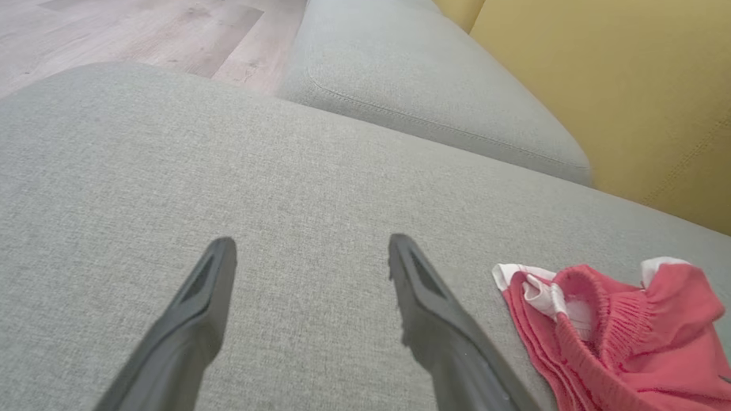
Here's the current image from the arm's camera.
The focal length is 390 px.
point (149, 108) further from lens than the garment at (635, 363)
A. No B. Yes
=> B. Yes
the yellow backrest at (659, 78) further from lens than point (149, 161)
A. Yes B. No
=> A. Yes
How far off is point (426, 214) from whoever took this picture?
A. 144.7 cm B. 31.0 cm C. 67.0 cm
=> B. 31.0 cm
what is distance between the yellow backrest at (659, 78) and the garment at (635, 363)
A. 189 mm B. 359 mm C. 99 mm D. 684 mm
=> D. 684 mm
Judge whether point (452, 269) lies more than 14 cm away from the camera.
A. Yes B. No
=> A. Yes
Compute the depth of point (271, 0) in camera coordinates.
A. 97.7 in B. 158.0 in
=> A. 97.7 in
